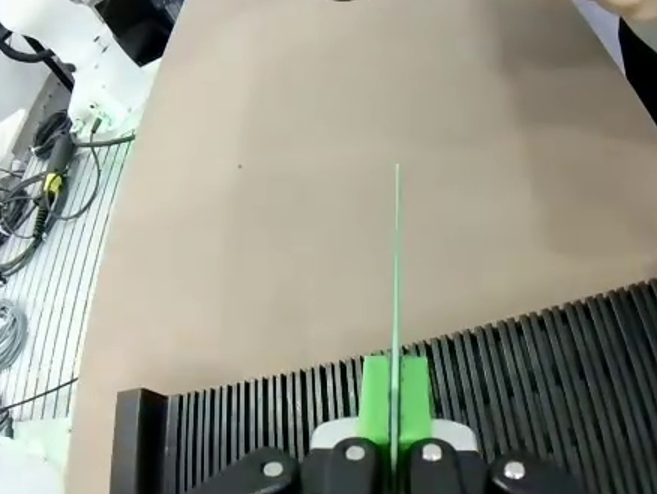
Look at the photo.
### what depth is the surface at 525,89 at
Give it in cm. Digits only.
48.6

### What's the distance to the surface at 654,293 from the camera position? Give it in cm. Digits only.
31.2

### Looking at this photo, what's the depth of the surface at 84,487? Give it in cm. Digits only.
43.6

